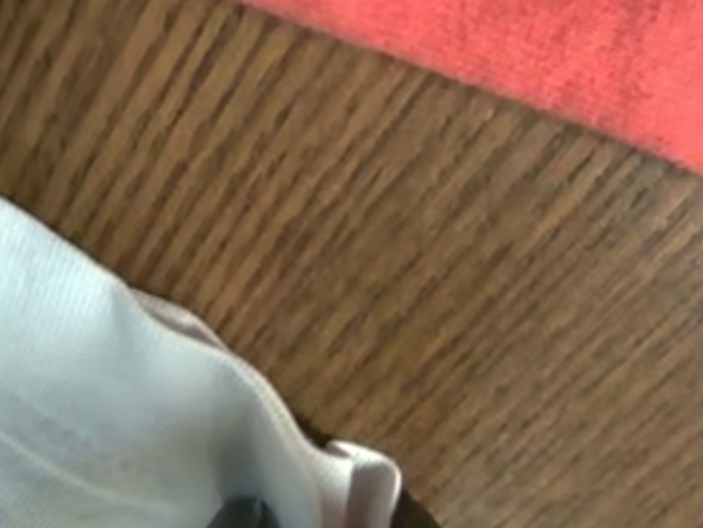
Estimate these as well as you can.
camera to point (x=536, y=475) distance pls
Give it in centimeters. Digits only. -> 9.2
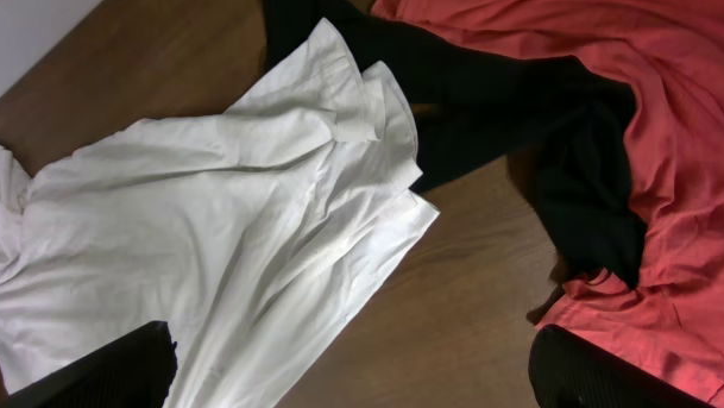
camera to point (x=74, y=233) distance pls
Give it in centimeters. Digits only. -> 46.6
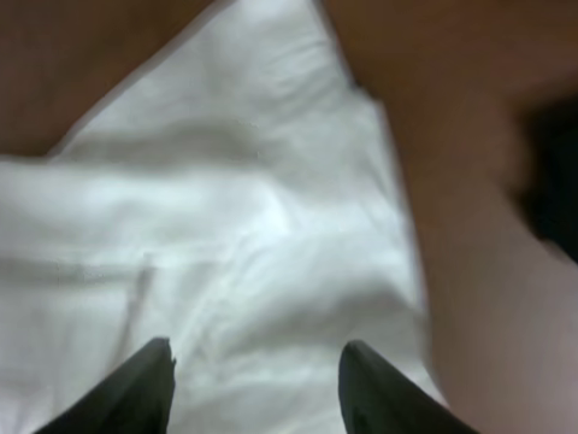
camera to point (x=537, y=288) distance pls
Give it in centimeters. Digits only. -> 17.8
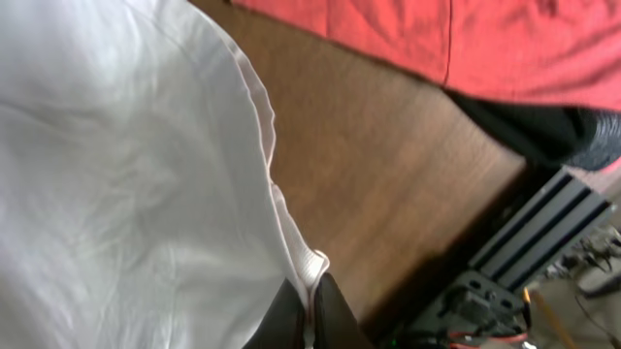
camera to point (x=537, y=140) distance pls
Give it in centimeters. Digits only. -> 22.0
